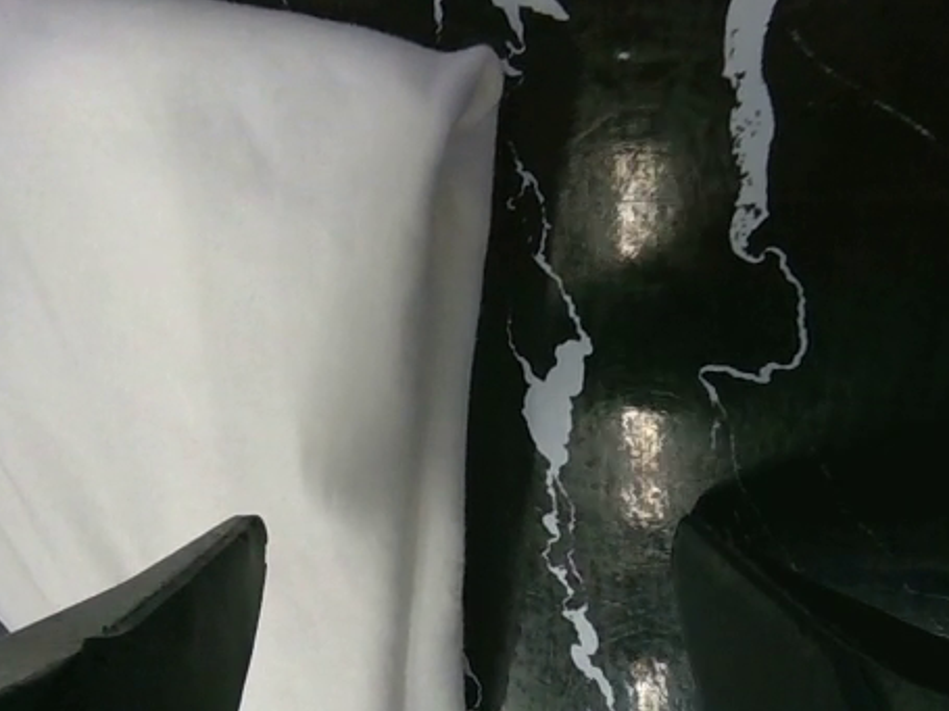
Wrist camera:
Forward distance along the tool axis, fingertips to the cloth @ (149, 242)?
About 5.3 centimeters.
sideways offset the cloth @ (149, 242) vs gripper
Left by 6.4 centimeters.
